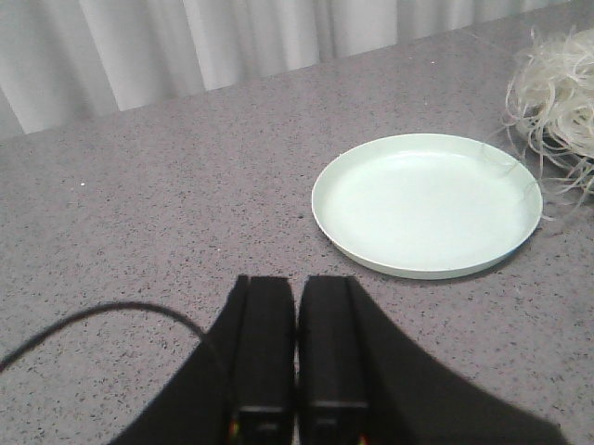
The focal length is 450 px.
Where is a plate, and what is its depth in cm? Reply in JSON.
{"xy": [418, 206], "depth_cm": 40.2}
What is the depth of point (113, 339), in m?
0.337
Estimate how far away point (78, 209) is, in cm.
47.9
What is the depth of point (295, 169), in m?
0.483
